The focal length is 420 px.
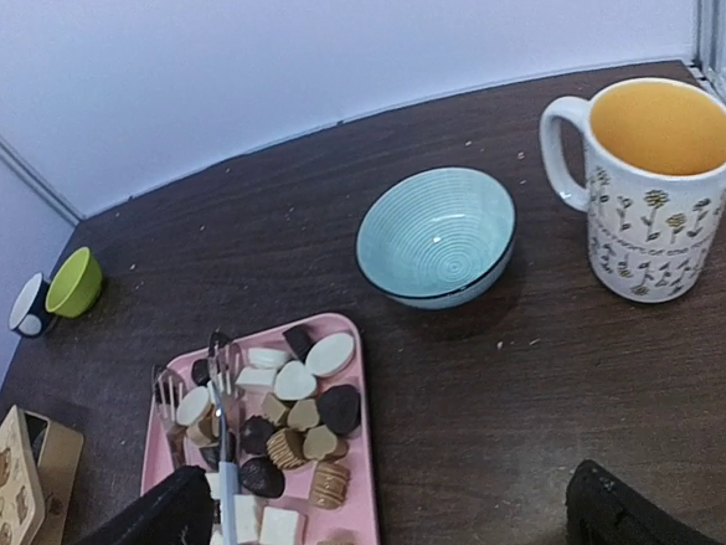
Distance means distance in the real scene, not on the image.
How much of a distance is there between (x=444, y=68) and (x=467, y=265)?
0.286m

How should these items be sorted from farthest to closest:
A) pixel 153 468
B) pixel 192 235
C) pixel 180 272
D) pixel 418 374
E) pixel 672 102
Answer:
pixel 192 235, pixel 180 272, pixel 153 468, pixel 418 374, pixel 672 102

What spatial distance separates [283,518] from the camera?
0.788 feet

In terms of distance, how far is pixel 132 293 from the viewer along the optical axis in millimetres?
509

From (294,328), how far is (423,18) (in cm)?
36.1

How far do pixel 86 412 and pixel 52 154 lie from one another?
564mm

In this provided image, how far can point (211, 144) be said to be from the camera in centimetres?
61.3

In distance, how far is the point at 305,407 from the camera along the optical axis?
283mm

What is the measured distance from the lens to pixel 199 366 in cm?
35.0

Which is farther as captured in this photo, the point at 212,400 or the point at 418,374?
the point at 212,400

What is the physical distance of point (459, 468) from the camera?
0.770 ft

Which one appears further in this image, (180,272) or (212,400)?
(180,272)

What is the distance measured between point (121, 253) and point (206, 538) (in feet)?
2.020

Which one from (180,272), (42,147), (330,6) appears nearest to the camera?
(330,6)

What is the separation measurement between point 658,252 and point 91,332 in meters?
0.637

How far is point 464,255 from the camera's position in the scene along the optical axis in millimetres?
306

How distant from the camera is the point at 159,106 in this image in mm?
562

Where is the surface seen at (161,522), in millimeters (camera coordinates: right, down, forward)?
(-43, 52, 71)

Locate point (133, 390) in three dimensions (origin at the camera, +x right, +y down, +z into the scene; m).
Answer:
(-0.250, 0.127, 0.400)

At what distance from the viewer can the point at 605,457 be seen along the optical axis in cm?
19.9

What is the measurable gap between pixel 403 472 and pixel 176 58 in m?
0.564

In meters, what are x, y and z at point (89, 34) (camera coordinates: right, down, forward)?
(-0.406, -0.346, 0.461)
